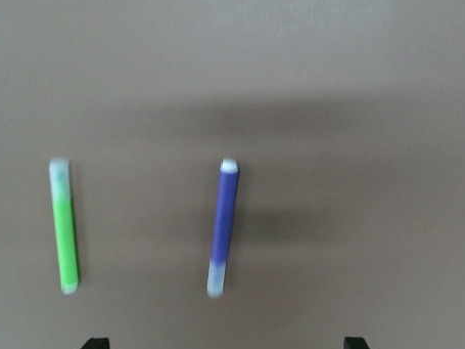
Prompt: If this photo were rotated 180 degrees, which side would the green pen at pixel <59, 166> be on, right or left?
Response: Right.

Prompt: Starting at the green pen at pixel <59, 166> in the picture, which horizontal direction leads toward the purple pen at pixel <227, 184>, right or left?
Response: Right.

